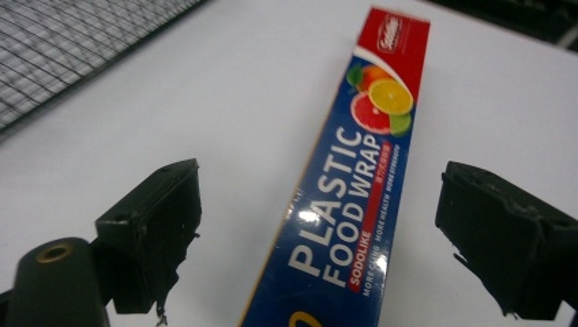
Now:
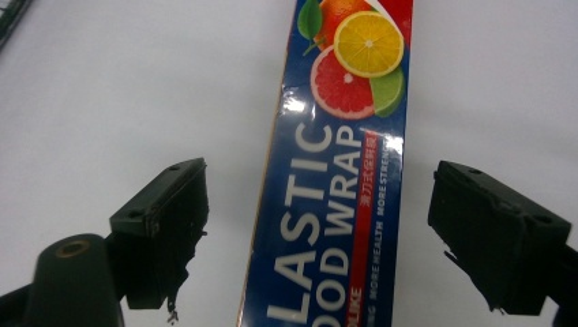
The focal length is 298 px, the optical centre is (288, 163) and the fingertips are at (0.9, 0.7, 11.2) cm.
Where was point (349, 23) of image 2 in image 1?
[379, 84]
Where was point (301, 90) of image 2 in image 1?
[344, 110]
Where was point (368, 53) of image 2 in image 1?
[390, 101]
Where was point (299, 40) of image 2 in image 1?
[346, 85]
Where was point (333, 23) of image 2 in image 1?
[369, 81]
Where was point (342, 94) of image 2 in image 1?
[370, 118]
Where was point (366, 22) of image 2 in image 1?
[390, 85]
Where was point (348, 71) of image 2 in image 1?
[376, 107]
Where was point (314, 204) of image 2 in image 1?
[344, 174]
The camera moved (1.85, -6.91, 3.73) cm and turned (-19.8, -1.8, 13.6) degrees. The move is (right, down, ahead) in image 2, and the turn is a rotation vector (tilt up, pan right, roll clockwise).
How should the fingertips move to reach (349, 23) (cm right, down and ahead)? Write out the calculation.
In image 1: (379, 84)
Lens distortion: small
Corrected for the turn = (379, 84) rotated by (19.8, 1.8, -13.6) degrees = (368, -70)
Parallax in y = -70 - 23 = -93 px
Pixels from centre = -70 - 163 = -233 px
Depth = (focal length · move down - pixels from centre · move ahead) / parallax = (298 · (-6.91) - (-233) · 3.73) / (-93) = (-2059.18 - (-869.09)) / (-93) = -1190.09 / (-93) = 12.8 cm
Right of the camera = (x - centre x) · depth / focal length = (349 - 288) · 12.8 / 298 = 2.6 cm
Down from the camera = (y - centre y) · depth / focal length = (23 - 163) · 12.8 / 298 = -6.0 cm
From the fingertips = (right, down, depth) - fingertips = (2.6, -6.0, 12.8) - (0.9, 0.7, 11.2) = (1.7, -6.7, 1.6) cm
Would closing now pinch that exact spot? no
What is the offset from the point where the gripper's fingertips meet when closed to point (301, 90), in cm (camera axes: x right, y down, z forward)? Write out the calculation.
In image 1: (344, 110)
Lens distortion: small
Corrected for the turn = (344, 110) rotated by (19.8, 1.8, -13.6) degrees = (333, -24)
Parallax in y = -24 - 90 = -114 px
Pixels from centre = -24 - 163 = -187 px
Depth = (focal length · move down - pixels from centre · move ahead) / parallax = (298 · (-6.91) - (-187) · 3.73) / (-114) = (-2059.18 - (-697.51)) / (-114) = -1361.67 / (-114) = 11.9 cm
Right of the camera = (x - centre x) · depth / focal length = (301 - 288) · 11.9 / 298 = 0.5 cm
Down from the camera = (y - centre y) · depth / focal length = (90 - 163) · 11.9 / 298 = -2.9 cm
From the fingertips = (right, down, depth) - fingertips = (0.5, -2.9, 11.9) - (0.9, 0.7, 11.2) = (-0.4, -3.6, 0.7) cm
Would closing now pinch that exact spot? no
